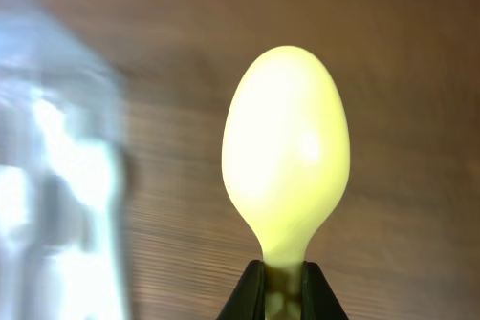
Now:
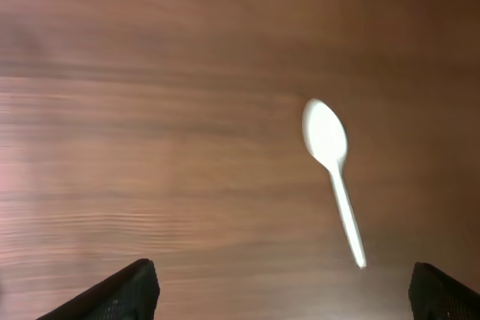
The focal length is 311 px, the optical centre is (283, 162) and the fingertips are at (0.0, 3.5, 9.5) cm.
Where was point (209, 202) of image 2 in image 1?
[371, 283]
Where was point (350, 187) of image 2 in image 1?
out of view
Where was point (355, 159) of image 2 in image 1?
out of view
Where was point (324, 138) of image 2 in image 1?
out of view
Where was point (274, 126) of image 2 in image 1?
[468, 204]
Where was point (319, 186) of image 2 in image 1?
out of view
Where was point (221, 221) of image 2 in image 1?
[381, 309]
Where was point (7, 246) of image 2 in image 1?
[154, 283]
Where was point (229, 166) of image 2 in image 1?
[403, 245]
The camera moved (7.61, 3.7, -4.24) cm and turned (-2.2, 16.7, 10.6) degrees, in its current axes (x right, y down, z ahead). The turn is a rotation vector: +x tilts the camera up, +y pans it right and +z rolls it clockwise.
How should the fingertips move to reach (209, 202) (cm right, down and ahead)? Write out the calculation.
Match in image 1: (371, 283)
Lens distortion: small
With the camera's turn undone = (371, 283) rotated by (2.2, -16.7, -10.6) degrees = (296, 255)
Parallax in x = 296 − 209 = 87 px
Pixels from centre = 296 − 283 = 13 px
Depth = (focal length × move right − pixels from centre × move ahead) / parallax = (311 × 7.61 − 13 × (-4.24)) / 87 = (2366.71 − (-55.12)) / 87 = 2421.83 / 87 = 27.8 cm
Right of the camera = (x − centre x) × depth / focal length = (209 − 283) × 27.8 / 311 = -6.6 cm
Down from the camera = (y − centre y) × depth / focal length = (202 − 162) × 27.8 / 311 = 3.6 cm
From the fingertips = (right, down, depth) − fingertips = (-6.6, 3.6, 27.8) − (0.0, 3.5, 9.5) = (-6.6, 0.1, 18.3) cm
Between the fingers? no
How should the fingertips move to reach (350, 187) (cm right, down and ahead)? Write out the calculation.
Match in image 1: out of view, so can't triangulate
Depth by eye ≈ 31.6 cm
Right of the camera = (x − centre x) × depth / focal length = (350 − 283) × 31.6 / 311 = 6.8 cm
Down from the camera = (y − centre y) × depth / focal length = (187 − 162) × 31.6 / 311 = 2.5 cm
From the fingertips = (right, down, depth) − fingertips = (6.8, 2.5, 31.6) − (0.0, 3.5, 9.5) = (6.8, -1.0, 22.1) cm
Between the fingers? no
